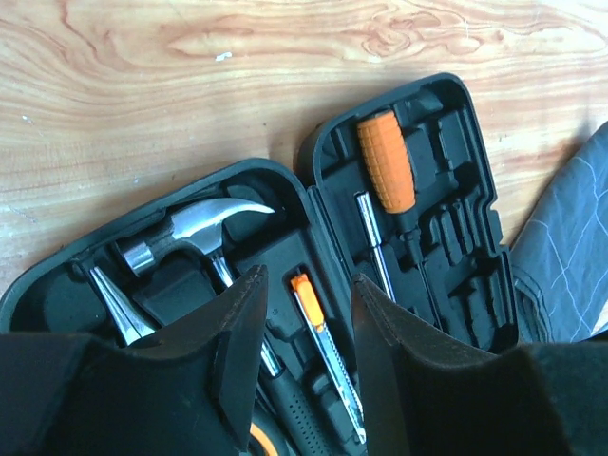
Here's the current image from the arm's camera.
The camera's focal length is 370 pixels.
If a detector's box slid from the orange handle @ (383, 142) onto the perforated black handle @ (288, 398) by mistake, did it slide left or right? Left
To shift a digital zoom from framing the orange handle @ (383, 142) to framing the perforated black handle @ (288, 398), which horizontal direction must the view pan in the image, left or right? Left
